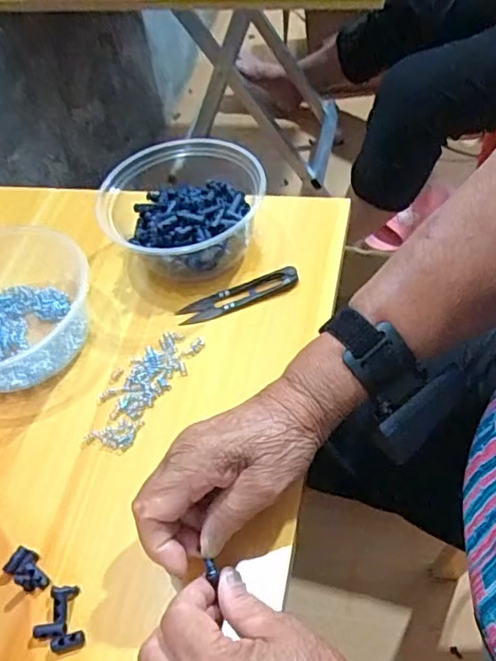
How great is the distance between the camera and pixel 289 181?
1.352m

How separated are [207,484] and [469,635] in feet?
2.067

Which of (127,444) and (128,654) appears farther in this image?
(127,444)

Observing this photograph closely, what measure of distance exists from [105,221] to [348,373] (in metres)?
0.236

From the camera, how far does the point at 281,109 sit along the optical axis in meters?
1.534

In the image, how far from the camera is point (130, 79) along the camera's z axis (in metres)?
1.416

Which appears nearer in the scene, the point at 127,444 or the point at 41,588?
the point at 41,588

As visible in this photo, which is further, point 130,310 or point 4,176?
point 4,176

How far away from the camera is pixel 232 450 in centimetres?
32.2

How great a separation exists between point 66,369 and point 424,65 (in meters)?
0.711

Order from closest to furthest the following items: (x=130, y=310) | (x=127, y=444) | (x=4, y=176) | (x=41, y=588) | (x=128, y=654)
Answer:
(x=128, y=654) → (x=41, y=588) → (x=127, y=444) → (x=130, y=310) → (x=4, y=176)

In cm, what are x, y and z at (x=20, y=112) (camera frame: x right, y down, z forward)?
(-35.9, -34.1, 102.4)

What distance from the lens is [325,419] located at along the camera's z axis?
0.344 m

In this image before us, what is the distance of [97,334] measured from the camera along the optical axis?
0.490 meters

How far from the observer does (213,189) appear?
0.525m

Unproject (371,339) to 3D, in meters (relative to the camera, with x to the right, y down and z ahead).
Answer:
(0.074, 0.007, 0.342)

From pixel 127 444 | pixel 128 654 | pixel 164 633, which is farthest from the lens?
pixel 127 444

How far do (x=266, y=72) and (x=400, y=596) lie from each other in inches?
49.04

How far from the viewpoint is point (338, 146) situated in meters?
1.386

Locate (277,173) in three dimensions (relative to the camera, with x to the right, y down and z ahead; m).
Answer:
(0.076, -0.358, 1.405)

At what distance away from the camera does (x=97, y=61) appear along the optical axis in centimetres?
126.7

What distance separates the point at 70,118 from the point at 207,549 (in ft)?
3.395

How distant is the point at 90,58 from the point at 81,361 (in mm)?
957
